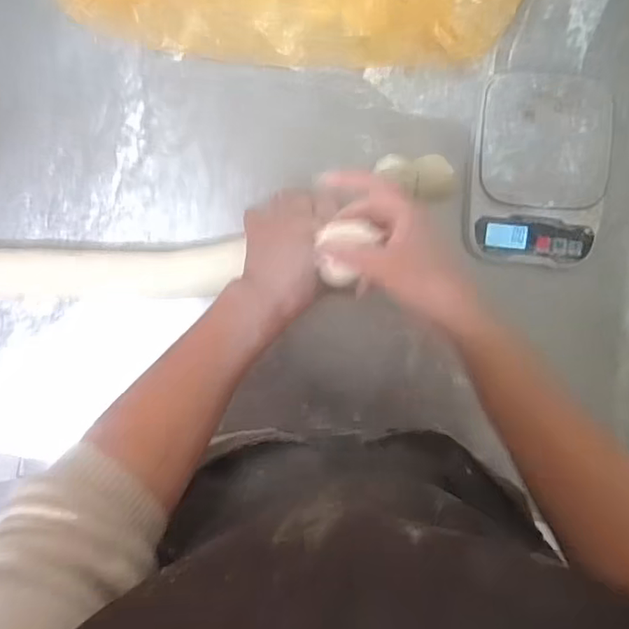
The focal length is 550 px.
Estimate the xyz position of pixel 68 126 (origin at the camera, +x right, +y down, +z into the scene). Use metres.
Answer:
(-0.246, -0.188, 0.524)

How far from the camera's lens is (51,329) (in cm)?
55.5

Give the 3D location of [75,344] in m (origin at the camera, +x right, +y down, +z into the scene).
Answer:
(-0.250, 0.030, 0.563)

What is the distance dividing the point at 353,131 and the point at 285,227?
5.50 inches

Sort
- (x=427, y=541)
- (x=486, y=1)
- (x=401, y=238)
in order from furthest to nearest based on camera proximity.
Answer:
(x=486, y=1), (x=401, y=238), (x=427, y=541)

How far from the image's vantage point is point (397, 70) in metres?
0.549

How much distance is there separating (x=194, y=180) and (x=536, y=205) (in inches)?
13.38

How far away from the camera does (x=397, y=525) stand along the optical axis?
26.6 centimetres

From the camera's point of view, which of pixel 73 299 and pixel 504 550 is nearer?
pixel 504 550

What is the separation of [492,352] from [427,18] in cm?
32.8

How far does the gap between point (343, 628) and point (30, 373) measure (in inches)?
18.20

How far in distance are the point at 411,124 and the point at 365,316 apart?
0.203 meters

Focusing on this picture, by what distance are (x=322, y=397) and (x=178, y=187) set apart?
10.07 inches

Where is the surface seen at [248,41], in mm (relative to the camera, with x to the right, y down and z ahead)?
(-66, -274, 528)

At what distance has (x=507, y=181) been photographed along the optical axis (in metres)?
0.537

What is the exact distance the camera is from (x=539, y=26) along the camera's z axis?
0.561m

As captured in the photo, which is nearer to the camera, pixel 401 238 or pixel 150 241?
pixel 401 238

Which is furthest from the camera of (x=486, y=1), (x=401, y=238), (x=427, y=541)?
(x=486, y=1)

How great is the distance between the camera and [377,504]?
0.287m

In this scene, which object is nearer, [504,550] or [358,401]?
[504,550]

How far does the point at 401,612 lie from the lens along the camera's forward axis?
0.221 metres

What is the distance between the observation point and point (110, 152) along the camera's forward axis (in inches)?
20.81

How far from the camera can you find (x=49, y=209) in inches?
21.11
